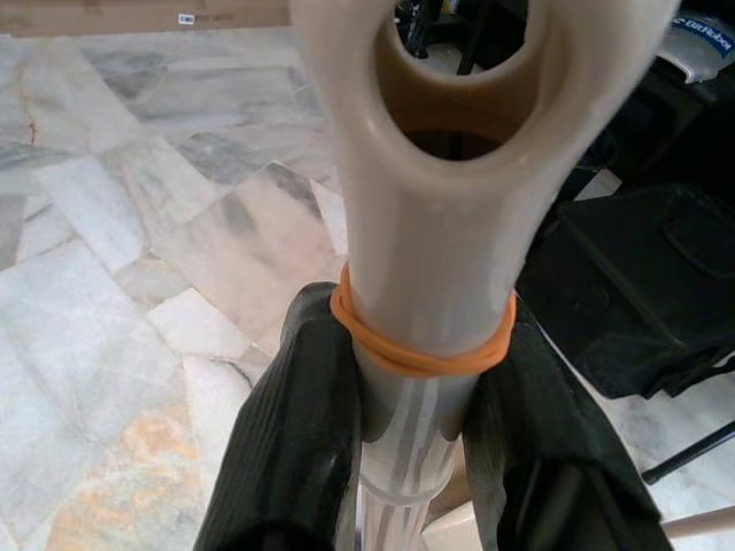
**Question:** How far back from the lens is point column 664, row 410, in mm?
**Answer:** 1009

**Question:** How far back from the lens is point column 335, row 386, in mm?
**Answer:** 66

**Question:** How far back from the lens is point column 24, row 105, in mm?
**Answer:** 1174

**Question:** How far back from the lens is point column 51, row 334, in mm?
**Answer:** 838

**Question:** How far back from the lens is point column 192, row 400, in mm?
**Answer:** 814

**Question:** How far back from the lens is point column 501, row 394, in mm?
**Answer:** 71

